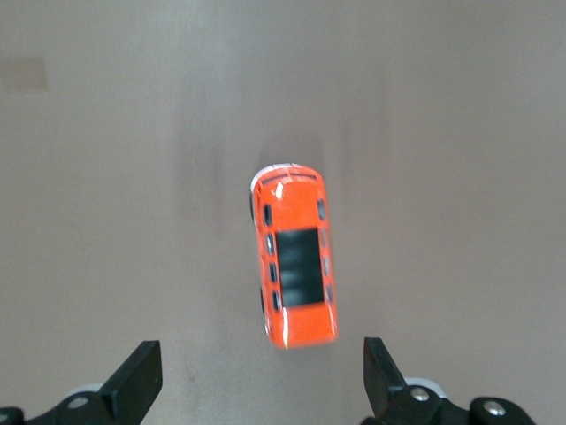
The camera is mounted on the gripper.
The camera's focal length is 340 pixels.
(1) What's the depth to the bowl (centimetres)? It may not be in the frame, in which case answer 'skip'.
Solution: skip
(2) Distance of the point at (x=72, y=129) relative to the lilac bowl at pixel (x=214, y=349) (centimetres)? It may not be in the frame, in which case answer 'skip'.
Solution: skip
